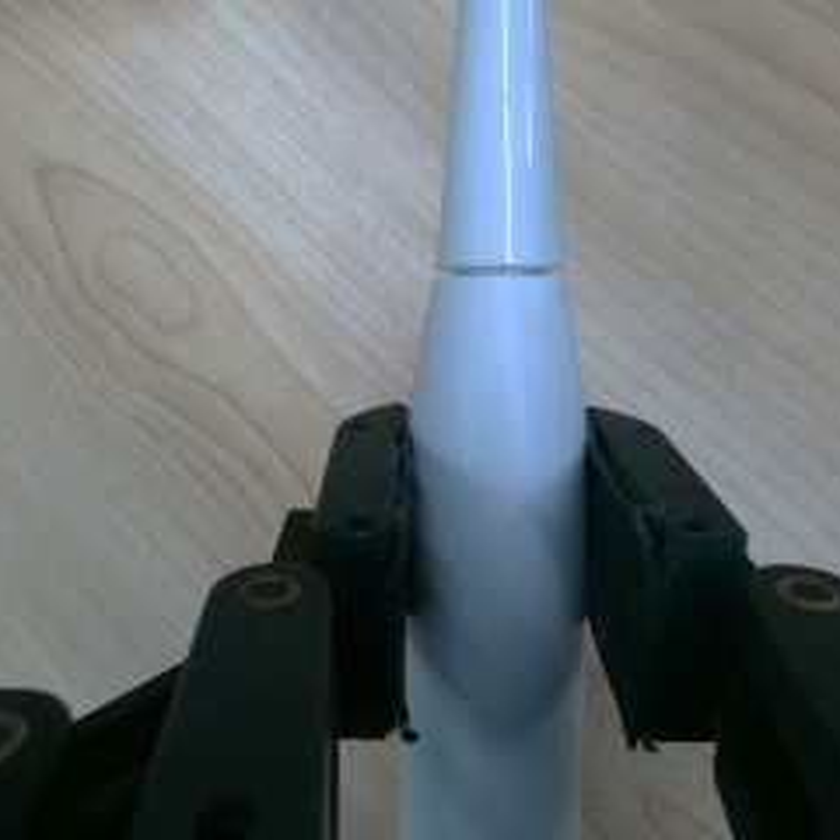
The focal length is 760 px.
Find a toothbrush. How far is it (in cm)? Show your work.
Position in the image: (491, 768)
Endpoints: (411, 418), (582, 422)
Size in pixels = sqrt((582 - 411)^2 + (422 - 418)^2) = 171 px
Real size: about 2.1 cm
Depth = focal length * real size / size in pixels = 760 * 2.1 / 171 = 9.3 cm
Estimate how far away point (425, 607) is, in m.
0.09
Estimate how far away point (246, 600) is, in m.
0.07
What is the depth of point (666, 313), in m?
0.14
